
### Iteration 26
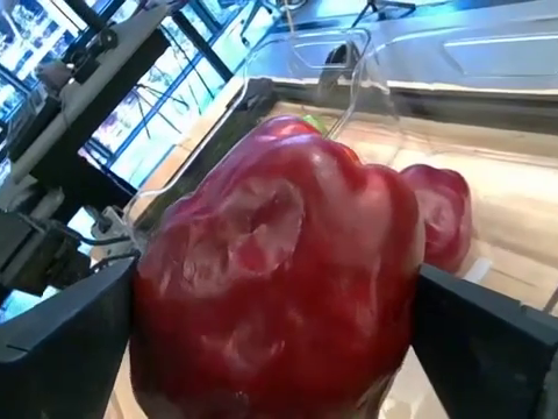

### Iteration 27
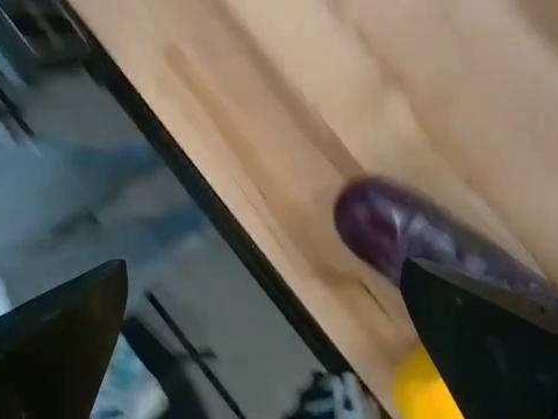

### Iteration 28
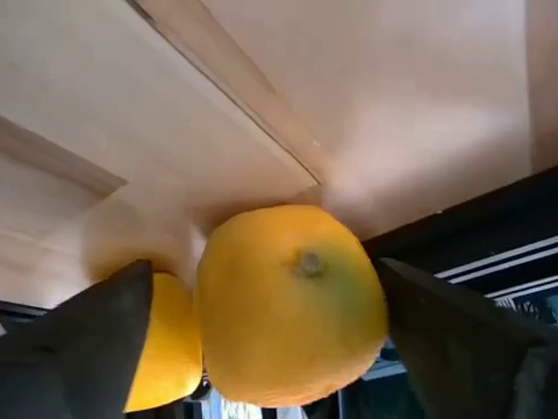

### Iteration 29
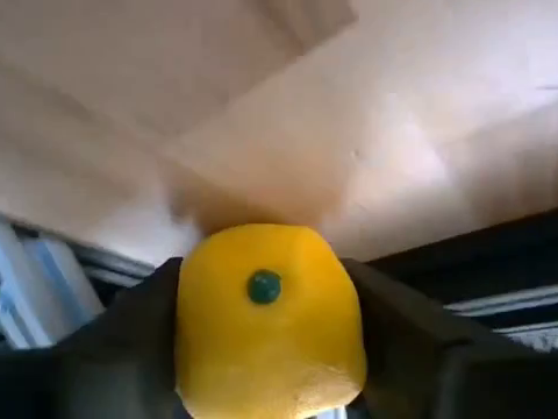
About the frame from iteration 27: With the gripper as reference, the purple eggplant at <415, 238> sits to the right.
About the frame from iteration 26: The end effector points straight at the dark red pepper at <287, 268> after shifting 0.0 inches to the right and 0.6 inches up.
